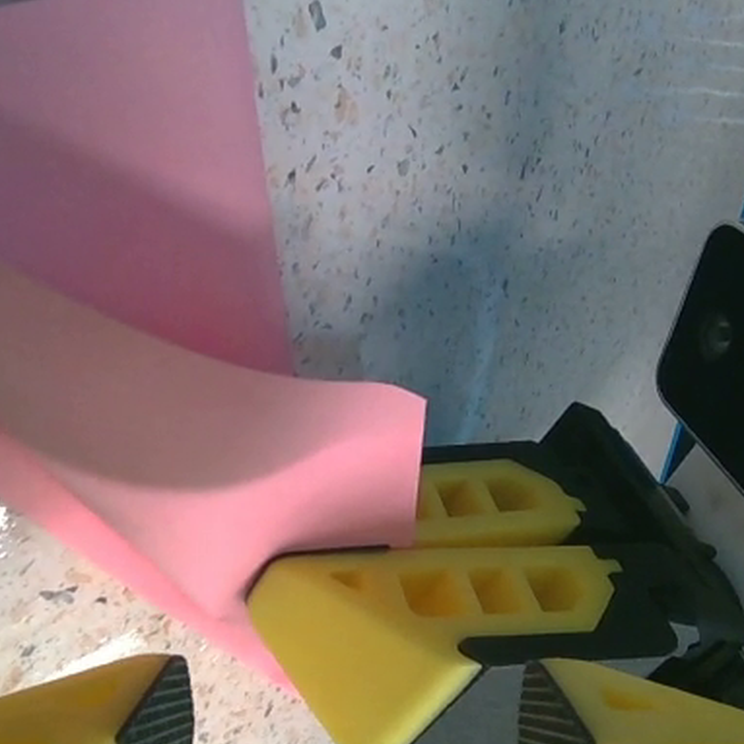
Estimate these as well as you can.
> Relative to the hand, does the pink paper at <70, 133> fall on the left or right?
Going by the photo, left.
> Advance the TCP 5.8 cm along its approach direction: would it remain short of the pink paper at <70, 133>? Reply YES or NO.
NO.
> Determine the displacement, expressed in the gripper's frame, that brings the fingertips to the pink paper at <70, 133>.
The gripper should go 3.5 cm left, 6.2 cm up and 2.9 cm forward.
